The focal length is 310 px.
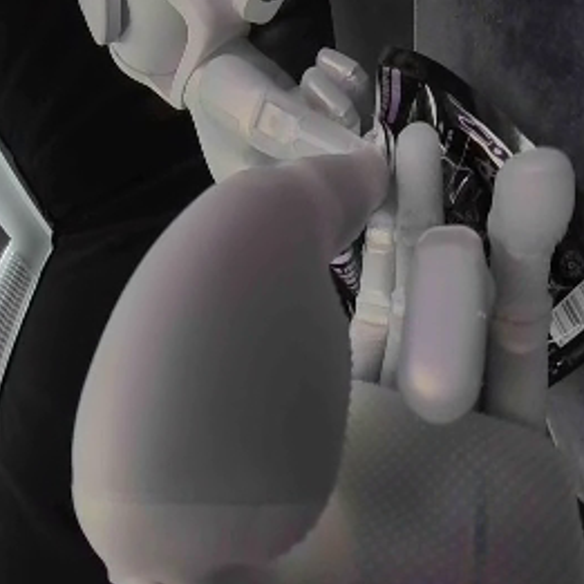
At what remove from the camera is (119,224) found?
1180 mm

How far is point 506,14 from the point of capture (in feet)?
0.34

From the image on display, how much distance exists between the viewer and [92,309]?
101.9cm

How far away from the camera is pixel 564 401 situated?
5.34 inches

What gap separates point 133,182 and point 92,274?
351 mm

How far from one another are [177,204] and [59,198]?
0.59 meters

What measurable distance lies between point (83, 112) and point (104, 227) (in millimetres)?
402

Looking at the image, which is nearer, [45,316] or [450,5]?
[450,5]

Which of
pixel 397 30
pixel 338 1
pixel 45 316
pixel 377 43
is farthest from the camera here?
pixel 45 316

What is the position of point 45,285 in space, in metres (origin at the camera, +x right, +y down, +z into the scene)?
(-1.085, 0.014, 1.103)

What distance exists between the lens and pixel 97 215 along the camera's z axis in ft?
3.87

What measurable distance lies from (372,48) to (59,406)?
1.21 meters

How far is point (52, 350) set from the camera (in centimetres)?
96.6

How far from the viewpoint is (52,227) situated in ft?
3.83

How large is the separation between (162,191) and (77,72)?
521 millimetres

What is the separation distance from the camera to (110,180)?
1138 mm

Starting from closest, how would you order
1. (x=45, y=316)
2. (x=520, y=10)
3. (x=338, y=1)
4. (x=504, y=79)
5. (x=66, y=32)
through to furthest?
(x=520, y=10) < (x=504, y=79) < (x=338, y=1) < (x=66, y=32) < (x=45, y=316)

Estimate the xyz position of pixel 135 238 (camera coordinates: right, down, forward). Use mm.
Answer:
(-638, -159, 1141)

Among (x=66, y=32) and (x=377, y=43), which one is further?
(x=66, y=32)

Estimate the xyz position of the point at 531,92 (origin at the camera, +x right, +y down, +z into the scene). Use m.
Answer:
(0.123, -0.078, 0.110)

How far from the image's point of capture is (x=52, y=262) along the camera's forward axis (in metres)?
1.15

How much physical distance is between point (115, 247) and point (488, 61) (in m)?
1.31

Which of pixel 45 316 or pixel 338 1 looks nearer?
pixel 338 1
